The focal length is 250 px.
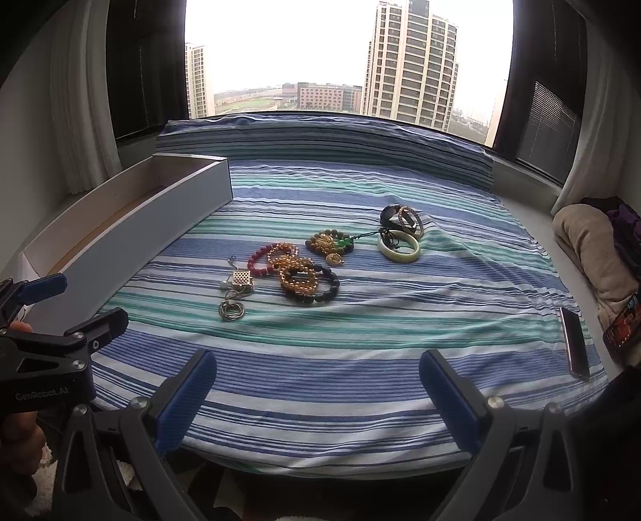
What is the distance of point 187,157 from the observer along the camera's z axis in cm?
46.1

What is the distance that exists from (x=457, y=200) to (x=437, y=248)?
0.28 metres

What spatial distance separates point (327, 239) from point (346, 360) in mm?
203

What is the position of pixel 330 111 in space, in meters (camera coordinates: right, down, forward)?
(0.047, -0.601, 0.750)

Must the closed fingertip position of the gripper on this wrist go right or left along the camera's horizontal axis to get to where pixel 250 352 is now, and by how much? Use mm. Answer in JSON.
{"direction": "left", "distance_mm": 77}

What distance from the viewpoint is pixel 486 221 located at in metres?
0.52

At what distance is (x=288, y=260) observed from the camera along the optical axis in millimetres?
350

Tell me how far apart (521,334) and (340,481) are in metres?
0.33

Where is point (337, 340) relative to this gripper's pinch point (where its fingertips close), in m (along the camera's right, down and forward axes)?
(0.022, 0.039, 0.153)

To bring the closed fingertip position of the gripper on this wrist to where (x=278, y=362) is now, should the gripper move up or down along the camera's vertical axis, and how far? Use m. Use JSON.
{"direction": "down", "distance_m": 0.059}

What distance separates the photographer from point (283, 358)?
0.865ft

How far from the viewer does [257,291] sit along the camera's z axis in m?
0.33

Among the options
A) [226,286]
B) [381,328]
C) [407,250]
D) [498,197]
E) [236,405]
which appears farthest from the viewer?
[498,197]

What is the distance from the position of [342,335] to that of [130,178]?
65.6 cm

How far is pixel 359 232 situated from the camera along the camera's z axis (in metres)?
0.44

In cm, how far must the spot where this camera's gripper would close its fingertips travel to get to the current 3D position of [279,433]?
14.3

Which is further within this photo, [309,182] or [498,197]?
[498,197]

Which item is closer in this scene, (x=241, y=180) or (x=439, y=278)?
(x=439, y=278)

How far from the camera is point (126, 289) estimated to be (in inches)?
12.31

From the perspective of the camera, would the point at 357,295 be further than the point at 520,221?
No

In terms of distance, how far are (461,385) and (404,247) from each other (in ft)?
1.19

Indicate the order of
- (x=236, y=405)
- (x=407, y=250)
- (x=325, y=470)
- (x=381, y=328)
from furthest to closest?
1. (x=407, y=250)
2. (x=381, y=328)
3. (x=236, y=405)
4. (x=325, y=470)

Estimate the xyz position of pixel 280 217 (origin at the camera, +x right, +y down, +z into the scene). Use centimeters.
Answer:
(-7.1, -11.4, 46.3)

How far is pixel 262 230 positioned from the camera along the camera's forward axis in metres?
0.43

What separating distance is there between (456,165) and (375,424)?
2.614 ft

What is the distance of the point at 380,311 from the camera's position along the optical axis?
1.030 ft

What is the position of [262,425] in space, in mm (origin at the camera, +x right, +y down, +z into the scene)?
(-54, 147, 207)
